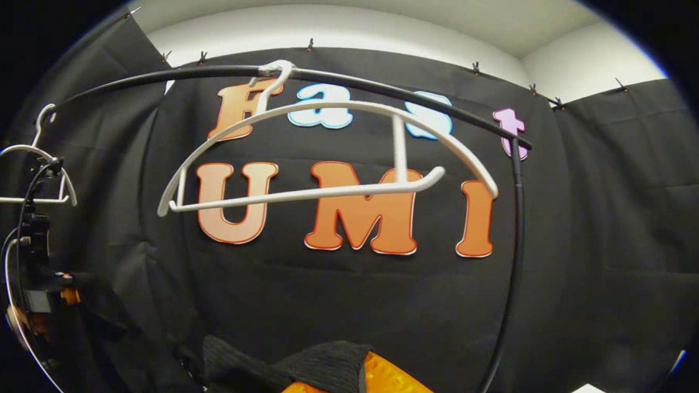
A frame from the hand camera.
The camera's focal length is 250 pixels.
<question>Work out how far point (146, 267) is from the camera's viewpoint.</question>
<answer>666 mm</answer>
<question>Let me know whether point (443, 112) is farther from the camera than 260 mm. Return a boolean.</question>
<answer>True</answer>
<question>I'd like to know which is nearer the camera: point (303, 48) or point (448, 388).</question>
<answer>Point (448, 388)</answer>
